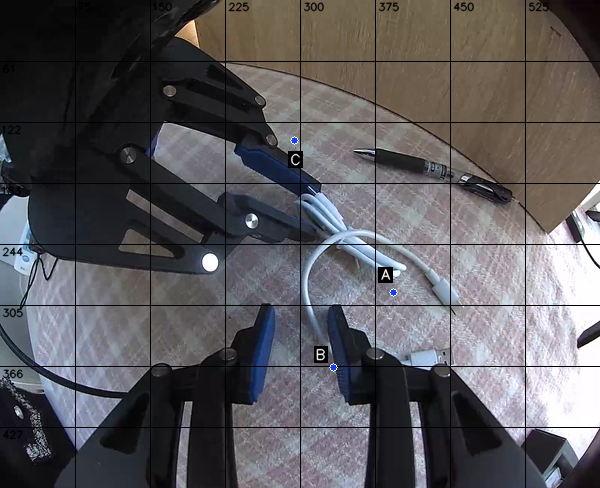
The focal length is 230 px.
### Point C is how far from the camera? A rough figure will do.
7 in.

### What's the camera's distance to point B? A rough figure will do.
5 in.

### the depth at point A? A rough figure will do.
5 in.

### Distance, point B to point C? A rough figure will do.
6 in.

